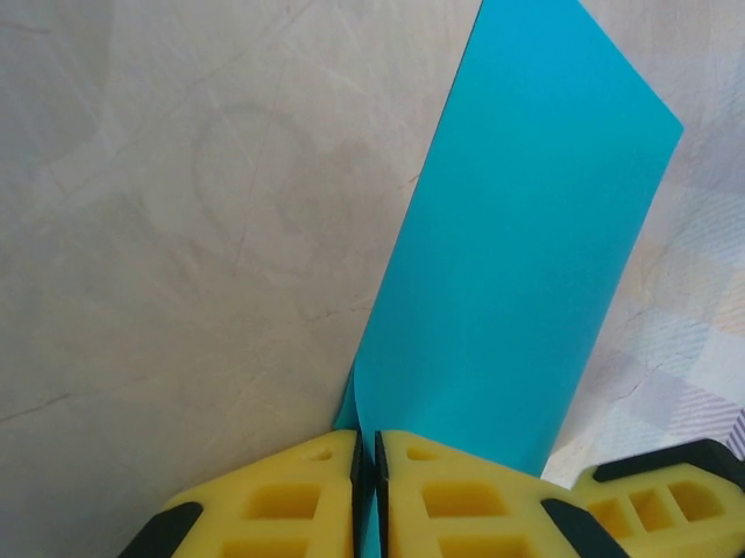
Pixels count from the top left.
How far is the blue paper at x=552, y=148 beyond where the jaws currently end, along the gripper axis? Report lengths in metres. Roughly 0.039 metres.
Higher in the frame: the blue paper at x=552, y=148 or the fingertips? The blue paper at x=552, y=148.
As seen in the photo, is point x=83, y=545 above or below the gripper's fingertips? Below.
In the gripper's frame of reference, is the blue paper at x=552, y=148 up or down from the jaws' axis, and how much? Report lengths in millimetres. Up by 54 millimetres.
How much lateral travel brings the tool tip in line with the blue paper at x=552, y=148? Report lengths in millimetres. Right by 42 millimetres.
